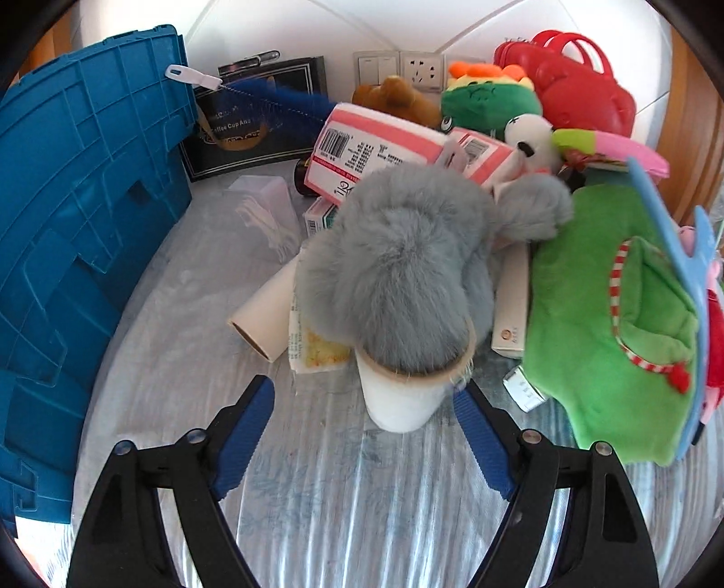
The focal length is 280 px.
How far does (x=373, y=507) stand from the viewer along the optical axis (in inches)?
5.34

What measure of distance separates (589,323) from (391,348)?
13.3 cm

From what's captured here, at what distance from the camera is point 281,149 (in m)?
0.40

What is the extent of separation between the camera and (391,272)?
3.68 inches

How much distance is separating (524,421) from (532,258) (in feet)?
0.37

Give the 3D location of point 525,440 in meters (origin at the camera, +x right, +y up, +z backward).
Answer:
(0.051, -0.042, -0.068)

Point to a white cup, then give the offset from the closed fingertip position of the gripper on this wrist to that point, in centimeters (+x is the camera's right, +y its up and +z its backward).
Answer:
(398,402), offset (1.6, -0.5, 2.2)

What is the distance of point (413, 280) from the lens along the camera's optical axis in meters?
0.09

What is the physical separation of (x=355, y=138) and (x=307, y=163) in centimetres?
13.2

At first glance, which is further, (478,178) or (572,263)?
(478,178)

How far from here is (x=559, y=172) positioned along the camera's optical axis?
190 mm

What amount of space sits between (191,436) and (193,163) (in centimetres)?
51.5

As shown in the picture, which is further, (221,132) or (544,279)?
(221,132)

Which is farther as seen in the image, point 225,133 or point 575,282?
point 225,133

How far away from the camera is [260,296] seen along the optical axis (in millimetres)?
184

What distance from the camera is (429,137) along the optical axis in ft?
0.52

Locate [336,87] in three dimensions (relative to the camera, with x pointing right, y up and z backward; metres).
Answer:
(-0.045, 0.409, -0.403)

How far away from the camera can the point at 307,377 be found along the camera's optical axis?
0.19m
